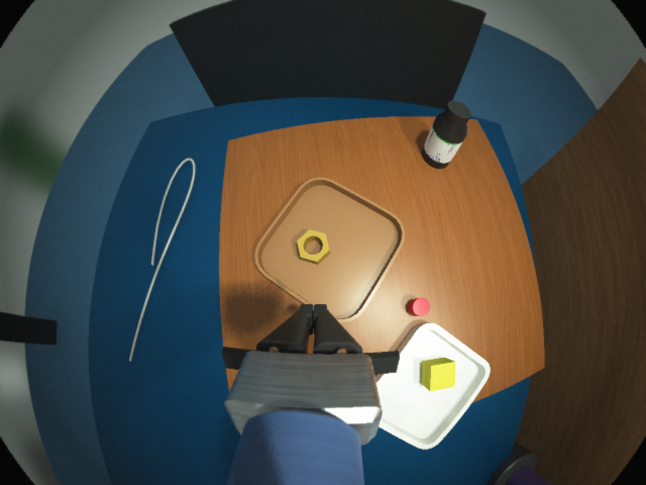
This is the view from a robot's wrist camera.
Q1. In the left-right direction, how far is the tray at [415, 402] from the fingers? No need to be exact. Reply in plain English.
A1. 11 cm to the right, approximately.

Q2. Which is closest to the pincers, the nut at [309, 238] or the bottle at [446, 134]? Reply in plain English.
A2. The nearer one: the nut.

Q3. Alignment to the tray at [350, 244], two components please: lateral and vertical. No need to be exact. Reply in plain English.
A3. 4 cm to the right and 2 cm up should do it.

Q4. Left or right: which way must the jaws travel to line up with the cylinder at [418, 307]? Reply in plain English.
A4. My answer: right.

